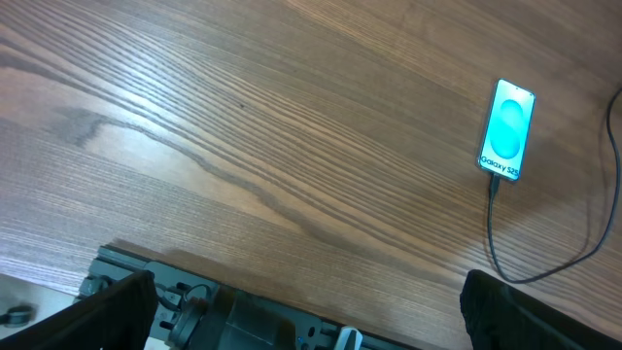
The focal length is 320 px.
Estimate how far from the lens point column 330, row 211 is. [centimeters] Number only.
39.6
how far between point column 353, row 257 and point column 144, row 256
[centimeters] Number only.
24.2
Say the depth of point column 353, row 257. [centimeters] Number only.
39.5
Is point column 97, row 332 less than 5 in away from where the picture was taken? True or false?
true
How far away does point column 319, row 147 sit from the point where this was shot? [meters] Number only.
0.403
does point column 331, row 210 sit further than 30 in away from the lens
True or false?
false
